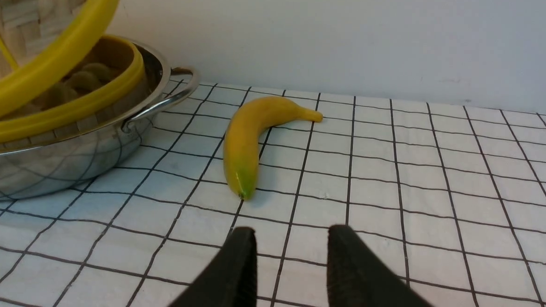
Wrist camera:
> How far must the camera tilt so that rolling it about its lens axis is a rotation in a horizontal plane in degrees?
56 deg
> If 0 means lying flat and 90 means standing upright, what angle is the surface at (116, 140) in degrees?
68 deg
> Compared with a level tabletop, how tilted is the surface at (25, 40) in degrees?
56 deg
